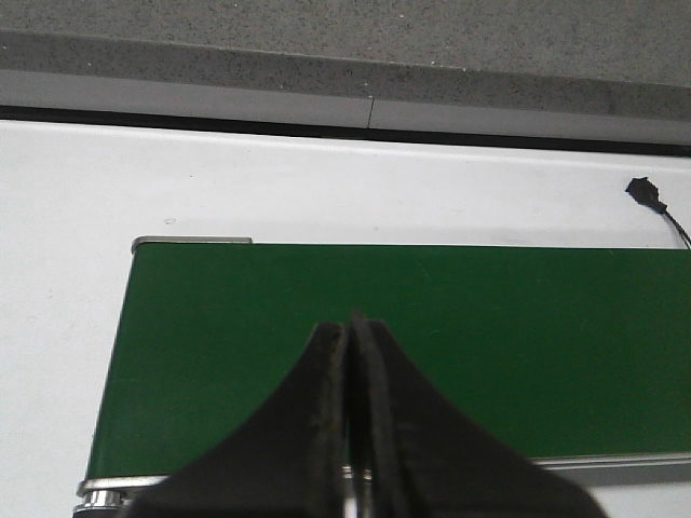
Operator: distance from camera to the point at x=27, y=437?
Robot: 0.337 m
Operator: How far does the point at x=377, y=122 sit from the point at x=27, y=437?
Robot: 0.396 m
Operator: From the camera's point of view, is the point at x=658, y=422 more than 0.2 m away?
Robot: Yes
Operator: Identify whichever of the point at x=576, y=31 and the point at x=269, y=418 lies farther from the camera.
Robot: The point at x=576, y=31
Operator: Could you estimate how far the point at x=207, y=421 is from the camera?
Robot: 0.292 m
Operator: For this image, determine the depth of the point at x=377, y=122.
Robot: 0.544 m
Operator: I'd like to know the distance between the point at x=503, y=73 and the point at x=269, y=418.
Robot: 0.476 m
